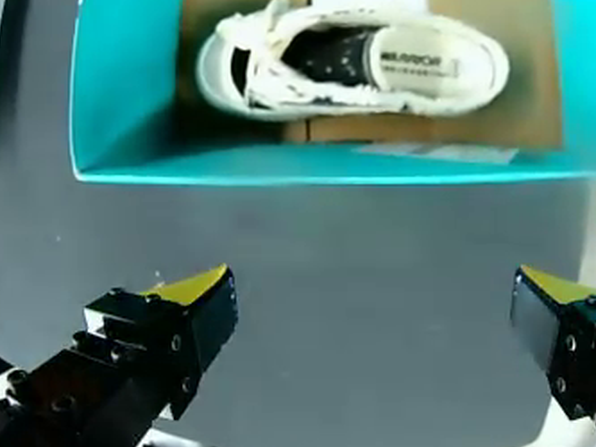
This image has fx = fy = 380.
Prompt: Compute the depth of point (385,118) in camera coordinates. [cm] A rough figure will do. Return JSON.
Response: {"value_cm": 32}

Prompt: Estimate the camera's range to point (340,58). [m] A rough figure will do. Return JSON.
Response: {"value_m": 0.25}

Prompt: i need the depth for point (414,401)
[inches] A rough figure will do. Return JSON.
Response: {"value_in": 15}

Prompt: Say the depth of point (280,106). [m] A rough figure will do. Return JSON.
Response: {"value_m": 0.27}

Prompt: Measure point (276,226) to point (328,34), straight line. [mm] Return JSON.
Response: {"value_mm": 185}

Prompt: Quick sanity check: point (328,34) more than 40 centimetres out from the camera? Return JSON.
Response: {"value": false}

